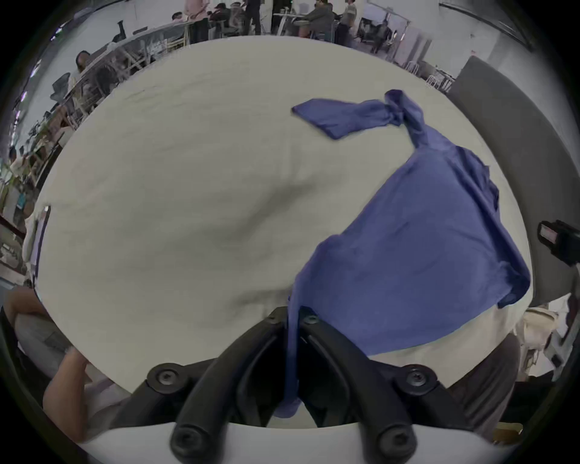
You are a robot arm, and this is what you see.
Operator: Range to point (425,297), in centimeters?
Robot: 11.4 cm.
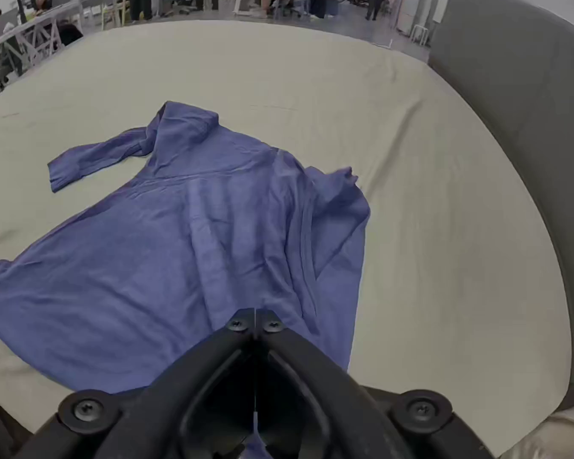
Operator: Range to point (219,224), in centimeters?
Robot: 26.3 cm.
